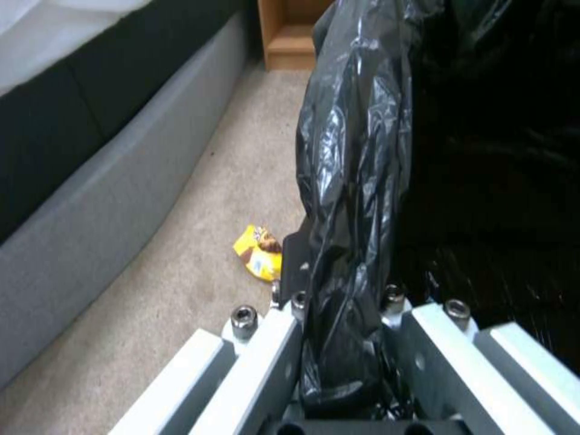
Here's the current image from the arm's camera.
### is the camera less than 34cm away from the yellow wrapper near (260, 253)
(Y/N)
N.

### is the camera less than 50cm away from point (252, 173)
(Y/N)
N.

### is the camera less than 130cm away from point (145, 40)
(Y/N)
Y.

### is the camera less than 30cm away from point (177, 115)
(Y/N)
N.

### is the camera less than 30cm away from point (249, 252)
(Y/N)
N.

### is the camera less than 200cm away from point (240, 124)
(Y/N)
Y.

